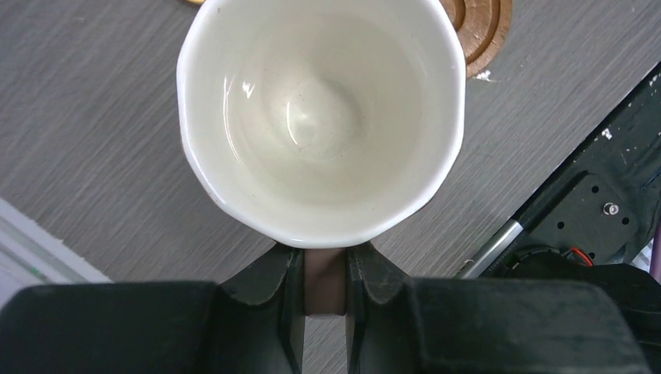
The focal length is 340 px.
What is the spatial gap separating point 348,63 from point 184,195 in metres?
0.195

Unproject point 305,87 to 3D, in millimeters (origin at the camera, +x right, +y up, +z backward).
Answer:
(-9, 38, -127)

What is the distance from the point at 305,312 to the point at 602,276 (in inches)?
7.44

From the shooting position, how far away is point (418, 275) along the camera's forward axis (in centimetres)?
28.6

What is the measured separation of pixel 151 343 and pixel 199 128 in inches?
3.10

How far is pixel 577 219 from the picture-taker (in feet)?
0.913

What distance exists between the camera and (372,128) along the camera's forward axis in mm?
122

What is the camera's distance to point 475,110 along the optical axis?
10.60 inches

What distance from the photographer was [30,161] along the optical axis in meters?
0.253

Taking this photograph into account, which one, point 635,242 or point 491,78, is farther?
point 635,242

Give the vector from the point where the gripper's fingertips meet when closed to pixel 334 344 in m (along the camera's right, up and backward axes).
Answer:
(0.006, -0.116, -0.142)

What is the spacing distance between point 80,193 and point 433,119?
27.5cm

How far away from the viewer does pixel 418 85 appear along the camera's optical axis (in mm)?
104

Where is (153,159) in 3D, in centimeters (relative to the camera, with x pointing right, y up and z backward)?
(-13.6, 2.3, -25.8)

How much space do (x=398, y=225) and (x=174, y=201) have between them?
0.595 feet

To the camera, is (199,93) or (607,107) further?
(607,107)

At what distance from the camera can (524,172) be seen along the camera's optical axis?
279 millimetres

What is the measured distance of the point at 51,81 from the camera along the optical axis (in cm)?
24.6

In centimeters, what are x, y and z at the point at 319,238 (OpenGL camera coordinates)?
(-0.3, -1.5, -10.3)

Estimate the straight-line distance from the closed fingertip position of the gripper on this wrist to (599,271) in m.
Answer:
0.177

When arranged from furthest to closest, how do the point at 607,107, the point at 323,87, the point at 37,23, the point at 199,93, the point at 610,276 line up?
the point at 607,107, the point at 37,23, the point at 610,276, the point at 323,87, the point at 199,93

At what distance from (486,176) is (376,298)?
245 mm

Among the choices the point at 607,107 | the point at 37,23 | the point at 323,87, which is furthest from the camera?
the point at 607,107

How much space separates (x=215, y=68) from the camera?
0.340 ft

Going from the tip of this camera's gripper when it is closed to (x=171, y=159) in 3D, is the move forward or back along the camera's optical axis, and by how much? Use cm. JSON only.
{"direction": "forward", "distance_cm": 11.0}

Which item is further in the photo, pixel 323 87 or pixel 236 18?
pixel 323 87

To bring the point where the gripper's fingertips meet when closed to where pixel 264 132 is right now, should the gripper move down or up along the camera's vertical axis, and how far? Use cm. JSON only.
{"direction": "up", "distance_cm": 3.8}
